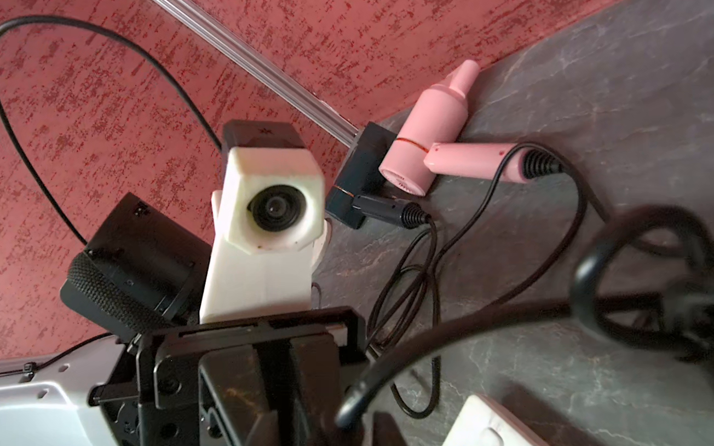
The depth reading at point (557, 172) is 0.317 m.
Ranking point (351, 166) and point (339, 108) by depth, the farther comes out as point (339, 108).
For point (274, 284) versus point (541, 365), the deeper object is point (541, 365).
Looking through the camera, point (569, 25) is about 0.414 m away.
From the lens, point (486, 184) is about 0.400 m away.
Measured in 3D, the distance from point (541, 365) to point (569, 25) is 0.338 m.
